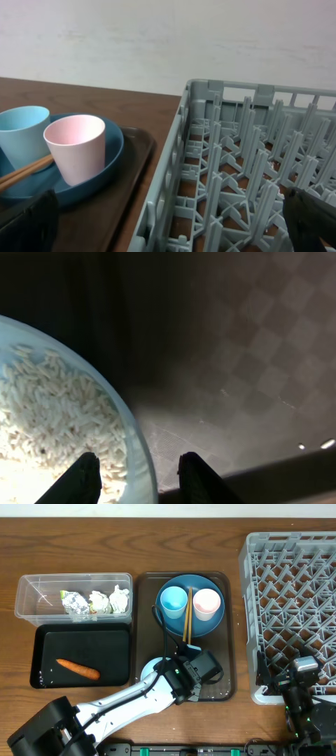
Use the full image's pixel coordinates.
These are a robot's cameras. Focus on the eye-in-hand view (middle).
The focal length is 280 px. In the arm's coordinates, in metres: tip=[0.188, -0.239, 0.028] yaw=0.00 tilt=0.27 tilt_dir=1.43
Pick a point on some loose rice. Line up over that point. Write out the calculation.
Loose rice: at (30, 414)
Spot straight below the gripper: (133, 443)
Offset right in the picture ≈ -0.042 m
Offset up in the picture ≈ 0.010 m
Picture right, in the arm's axes = (cos(yaw), sin(yaw)) = (cos(0.00), sin(0.00)) = (1.000, 0.000)
Picture up, in the arm's axes = (-sin(yaw), cos(yaw)) = (0.000, 1.000)
Move = offset right × picture right + offset up × picture up = -0.042 × (1.000, 0.000) + 0.010 × (0.000, 1.000) = (-0.042, 0.010) m
New position = tip + move = (0.188, -0.239) + (-0.042, 0.010) = (0.146, -0.229) m
Distance to move = √((-0.042)² + 0.010²) = 0.043 m
Lined up before moving (within 0.02 m)? 0.043 ≥ 0.02, so no
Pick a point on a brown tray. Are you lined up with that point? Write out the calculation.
Brown tray: at (265, 341)
Spot straight below the gripper: (133, 443)
Offset right in the picture ≈ 0.059 m
Offset up in the picture ≈ 0.040 m
Picture right, in the arm's axes = (cos(yaw), sin(yaw)) = (cos(0.00), sin(0.00)) = (1.000, 0.000)
Picture up, in the arm's axes = (-sin(yaw), cos(yaw)) = (0.000, 1.000)
Move = offset right × picture right + offset up × picture up = 0.059 × (1.000, 0.000) + 0.040 × (0.000, 1.000) = (0.059, 0.040) m
New position = tip + move = (0.188, -0.239) + (0.059, 0.040) = (0.247, -0.199) m
Distance to move = √(0.059² + 0.040²) = 0.071 m
Lined up (within 0.02 m)? 0.071 ≥ 0.02, so no
